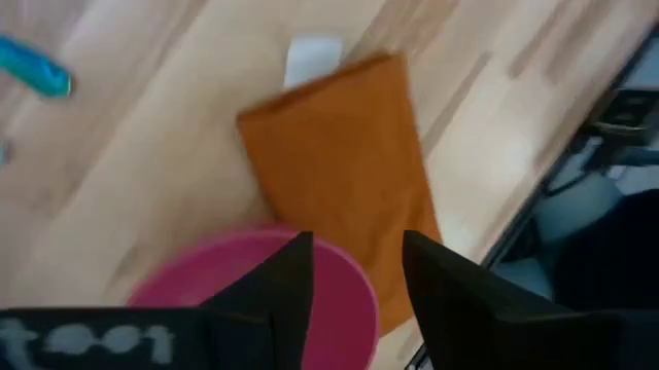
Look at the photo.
* **end effector to the napkin at 340,165 axial:** 0.130m
* **sideways alignment to the napkin at 340,165:** 0.005m to the left
